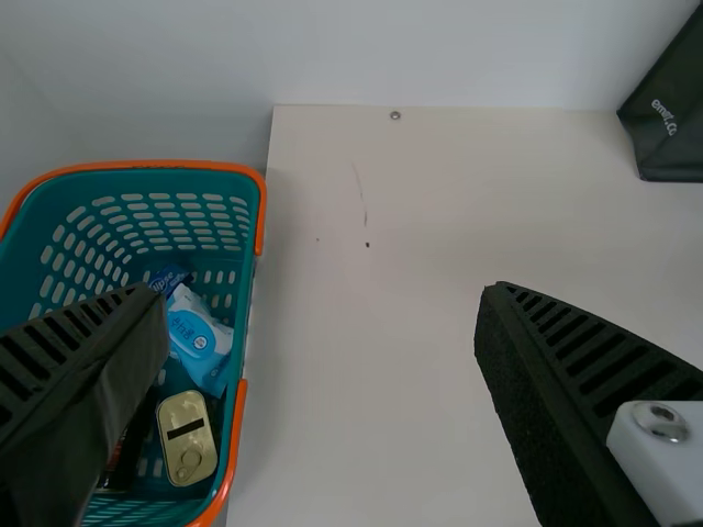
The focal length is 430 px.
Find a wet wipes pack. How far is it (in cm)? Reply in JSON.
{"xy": [201, 340], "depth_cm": 52.9}
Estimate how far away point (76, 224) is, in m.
0.514
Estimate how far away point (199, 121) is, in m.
0.618
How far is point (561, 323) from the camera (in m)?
0.094
